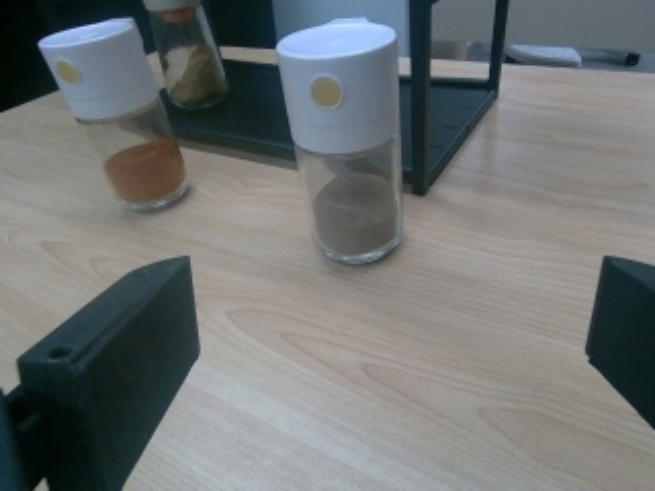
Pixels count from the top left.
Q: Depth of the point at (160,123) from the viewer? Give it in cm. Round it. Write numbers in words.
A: Thirty-seven centimetres.
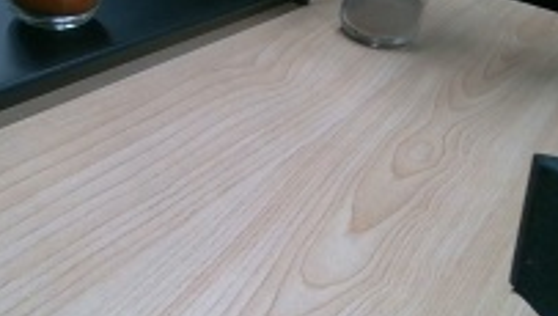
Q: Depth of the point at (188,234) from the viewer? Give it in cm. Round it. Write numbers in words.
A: Twenty-seven centimetres.
